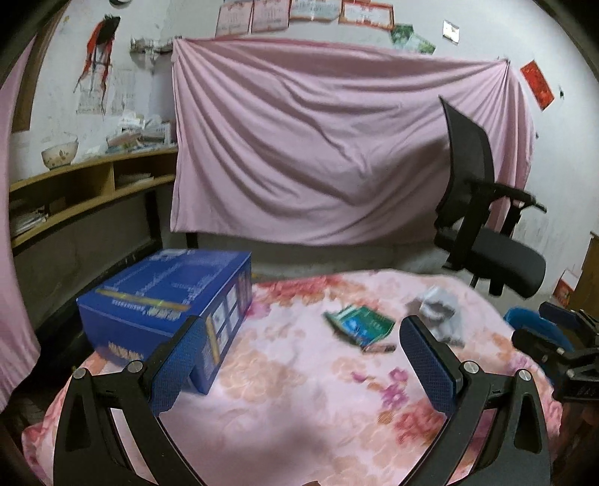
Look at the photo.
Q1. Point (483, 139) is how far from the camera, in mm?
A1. Maybe 708 mm.

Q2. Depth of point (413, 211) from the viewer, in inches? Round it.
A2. Approximately 40 in.

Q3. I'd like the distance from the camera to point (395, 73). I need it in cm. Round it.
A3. It's about 75 cm away.

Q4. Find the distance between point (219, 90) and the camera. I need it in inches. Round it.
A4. I'd say 33 in.

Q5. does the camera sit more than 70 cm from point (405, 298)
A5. No.

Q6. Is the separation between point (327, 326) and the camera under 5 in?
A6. No.

